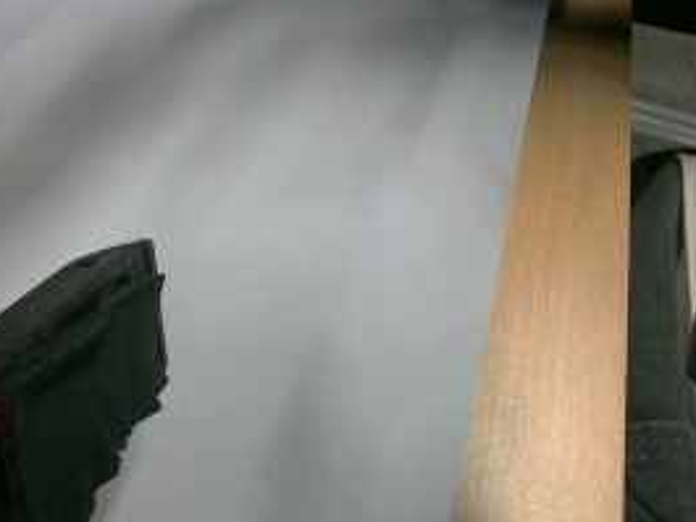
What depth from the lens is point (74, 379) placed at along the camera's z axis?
0.069m

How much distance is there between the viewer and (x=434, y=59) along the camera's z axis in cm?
21.5

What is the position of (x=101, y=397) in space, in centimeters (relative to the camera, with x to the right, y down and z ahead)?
(-3.2, 1.8, 7.5)

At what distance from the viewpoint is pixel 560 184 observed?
20.6 centimetres

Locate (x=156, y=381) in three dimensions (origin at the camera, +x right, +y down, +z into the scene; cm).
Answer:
(-2.9, 1.9, 8.9)

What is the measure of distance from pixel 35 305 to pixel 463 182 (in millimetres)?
135

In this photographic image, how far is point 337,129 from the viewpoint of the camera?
7.46 inches

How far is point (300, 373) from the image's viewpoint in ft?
0.457

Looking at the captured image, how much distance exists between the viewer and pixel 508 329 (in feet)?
0.557

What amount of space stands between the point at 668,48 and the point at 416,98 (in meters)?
1.380

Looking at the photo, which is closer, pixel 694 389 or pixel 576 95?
pixel 694 389

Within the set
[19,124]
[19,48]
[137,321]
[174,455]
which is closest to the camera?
[137,321]

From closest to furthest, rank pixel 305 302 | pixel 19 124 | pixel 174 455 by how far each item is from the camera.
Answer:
pixel 174 455 → pixel 305 302 → pixel 19 124

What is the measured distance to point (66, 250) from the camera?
15.6cm

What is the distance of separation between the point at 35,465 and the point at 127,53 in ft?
0.582

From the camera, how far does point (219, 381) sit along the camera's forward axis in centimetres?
13.7

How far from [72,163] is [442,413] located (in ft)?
0.426

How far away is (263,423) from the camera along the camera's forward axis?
13.2 centimetres

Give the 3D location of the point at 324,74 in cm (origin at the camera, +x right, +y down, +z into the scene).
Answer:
(-0.8, -6.7, 20.5)

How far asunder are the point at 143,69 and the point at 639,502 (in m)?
0.206

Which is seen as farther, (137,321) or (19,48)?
(19,48)

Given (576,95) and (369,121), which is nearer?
(369,121)

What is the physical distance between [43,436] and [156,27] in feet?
0.620
